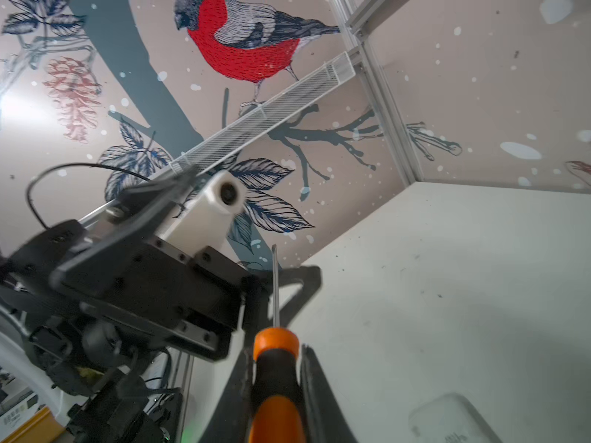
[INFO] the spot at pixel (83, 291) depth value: 0.115 m
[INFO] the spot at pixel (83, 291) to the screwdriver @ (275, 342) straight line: 0.099 m
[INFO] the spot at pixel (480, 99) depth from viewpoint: 0.497 m
